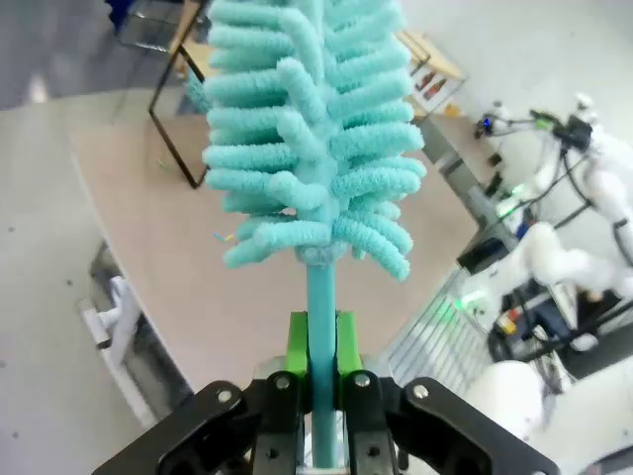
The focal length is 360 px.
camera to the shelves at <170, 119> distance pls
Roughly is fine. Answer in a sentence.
Judging by eye, the shelves at <170, 119> are 0.64 meters from the camera.

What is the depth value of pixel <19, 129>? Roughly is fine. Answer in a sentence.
The distance between the lens and pixel <19, 129> is 1.24 meters.

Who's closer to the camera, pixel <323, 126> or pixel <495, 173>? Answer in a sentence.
Looking at pixel <323, 126> and pixel <495, 173>, what sits nearer the lens is pixel <323, 126>.

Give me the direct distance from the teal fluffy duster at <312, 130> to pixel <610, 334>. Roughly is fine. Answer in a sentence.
Measured in 3D, the distance from the teal fluffy duster at <312, 130> to pixel <610, 334> is 3.56 meters.

